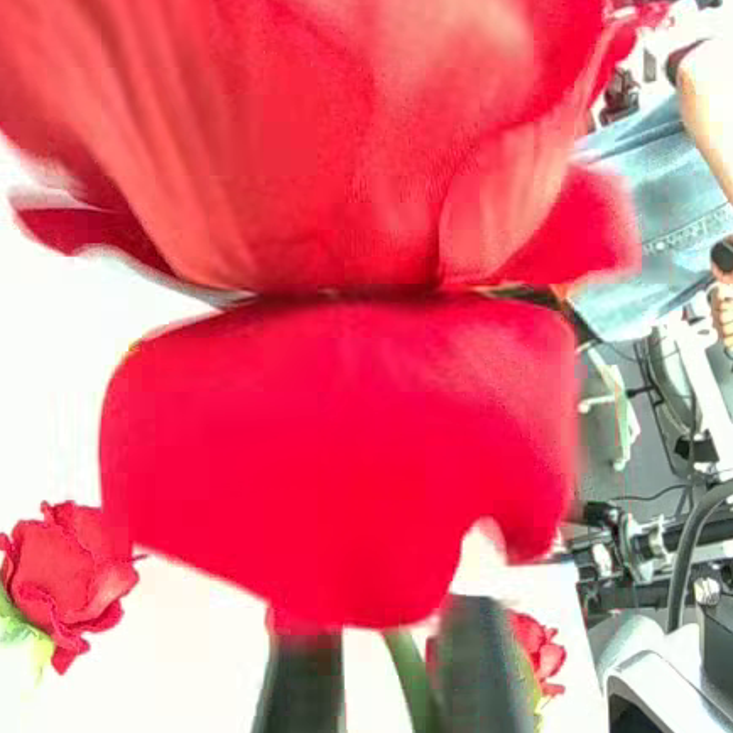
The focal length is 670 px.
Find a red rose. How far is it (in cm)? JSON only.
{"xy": [68, 575], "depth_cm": 35.7}
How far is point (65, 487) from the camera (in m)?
0.427
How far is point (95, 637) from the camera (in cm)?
40.5
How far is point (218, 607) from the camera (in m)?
0.482
